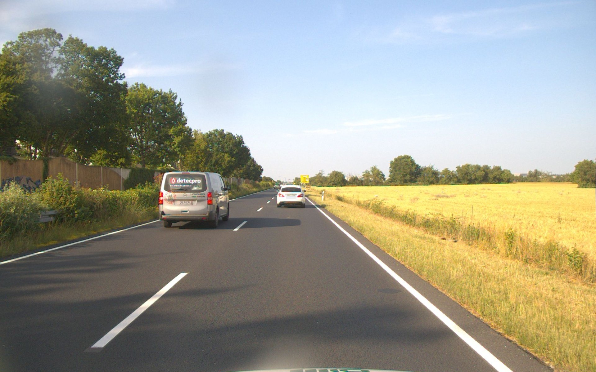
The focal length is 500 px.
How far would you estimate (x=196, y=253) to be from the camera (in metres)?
11.2

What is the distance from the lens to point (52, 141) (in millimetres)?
49596

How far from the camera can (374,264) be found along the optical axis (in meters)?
9.71

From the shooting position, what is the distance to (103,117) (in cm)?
5884

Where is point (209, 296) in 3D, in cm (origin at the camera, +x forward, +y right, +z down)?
(692, -130, 149)

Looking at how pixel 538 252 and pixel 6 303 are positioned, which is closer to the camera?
pixel 6 303

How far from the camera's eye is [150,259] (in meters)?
10.3

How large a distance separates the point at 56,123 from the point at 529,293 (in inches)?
1874

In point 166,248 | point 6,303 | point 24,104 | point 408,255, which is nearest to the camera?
point 6,303

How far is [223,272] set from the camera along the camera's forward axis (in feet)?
28.9

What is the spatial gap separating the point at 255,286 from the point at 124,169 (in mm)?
54553

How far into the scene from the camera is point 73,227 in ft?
48.3

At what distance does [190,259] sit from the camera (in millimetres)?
10263

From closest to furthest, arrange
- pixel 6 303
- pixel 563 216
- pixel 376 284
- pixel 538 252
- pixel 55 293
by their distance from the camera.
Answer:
1. pixel 6 303
2. pixel 55 293
3. pixel 376 284
4. pixel 538 252
5. pixel 563 216

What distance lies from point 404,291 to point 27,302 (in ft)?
16.8

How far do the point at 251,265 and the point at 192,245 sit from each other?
362 centimetres

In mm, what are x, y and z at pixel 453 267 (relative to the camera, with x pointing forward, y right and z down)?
(8739, 2627, 1413)

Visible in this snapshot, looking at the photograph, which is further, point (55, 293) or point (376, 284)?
point (376, 284)

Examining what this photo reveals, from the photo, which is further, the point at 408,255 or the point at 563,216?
the point at 563,216

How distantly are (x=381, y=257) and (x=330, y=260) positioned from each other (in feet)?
3.98

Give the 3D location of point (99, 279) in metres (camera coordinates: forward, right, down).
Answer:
(8.08, -3.27, 1.49)

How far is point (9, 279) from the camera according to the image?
8047 millimetres

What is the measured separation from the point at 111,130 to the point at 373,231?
162 feet
